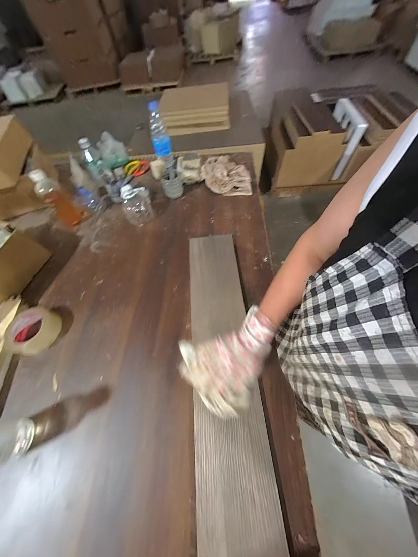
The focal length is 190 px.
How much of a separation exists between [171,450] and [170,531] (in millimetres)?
100

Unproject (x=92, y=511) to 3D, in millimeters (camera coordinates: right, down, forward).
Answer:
(-195, 392, 314)

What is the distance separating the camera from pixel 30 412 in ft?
1.307

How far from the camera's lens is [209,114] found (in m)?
1.309

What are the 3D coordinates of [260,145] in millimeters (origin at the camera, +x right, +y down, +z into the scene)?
(363, -949, 1332)

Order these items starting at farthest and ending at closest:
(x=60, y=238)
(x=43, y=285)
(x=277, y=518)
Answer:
(x=60, y=238) → (x=43, y=285) → (x=277, y=518)

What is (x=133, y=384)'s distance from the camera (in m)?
0.424

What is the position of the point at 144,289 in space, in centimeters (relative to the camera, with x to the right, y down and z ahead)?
(-18.0, 3.1, 52.5)

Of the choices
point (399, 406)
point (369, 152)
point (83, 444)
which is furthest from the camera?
point (369, 152)

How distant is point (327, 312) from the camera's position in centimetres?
22.8

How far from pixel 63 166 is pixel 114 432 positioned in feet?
3.431

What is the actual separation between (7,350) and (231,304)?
20.86 inches

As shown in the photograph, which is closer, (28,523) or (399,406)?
(399,406)

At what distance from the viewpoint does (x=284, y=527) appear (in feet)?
0.967

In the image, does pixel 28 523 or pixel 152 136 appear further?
pixel 152 136

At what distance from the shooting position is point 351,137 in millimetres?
1294

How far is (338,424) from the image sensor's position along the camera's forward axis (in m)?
0.237

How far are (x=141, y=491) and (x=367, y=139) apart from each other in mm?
2042

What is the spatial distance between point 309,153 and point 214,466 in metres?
1.787

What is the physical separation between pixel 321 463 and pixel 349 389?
1.171 m

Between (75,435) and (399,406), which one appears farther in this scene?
(75,435)

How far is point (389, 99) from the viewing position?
161.0 centimetres

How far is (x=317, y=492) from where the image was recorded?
0.889 metres
